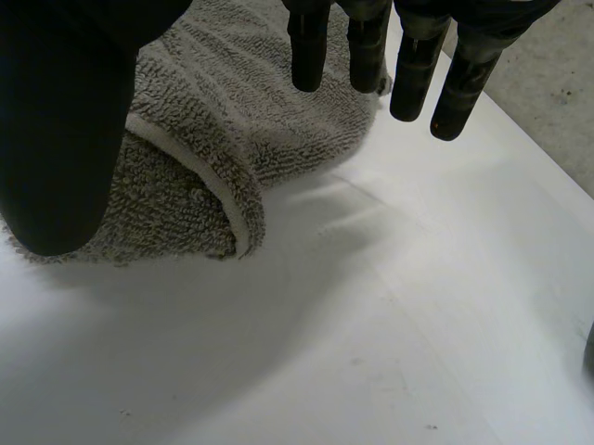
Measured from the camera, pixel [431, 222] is two hundred sixty-nine millimetres away.
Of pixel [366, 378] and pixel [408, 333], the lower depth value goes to pixel [366, 378].
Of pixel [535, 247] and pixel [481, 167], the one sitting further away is pixel [481, 167].
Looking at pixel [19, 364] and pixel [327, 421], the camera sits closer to pixel [19, 364].
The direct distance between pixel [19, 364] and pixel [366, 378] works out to one hundred thirty millimetres.
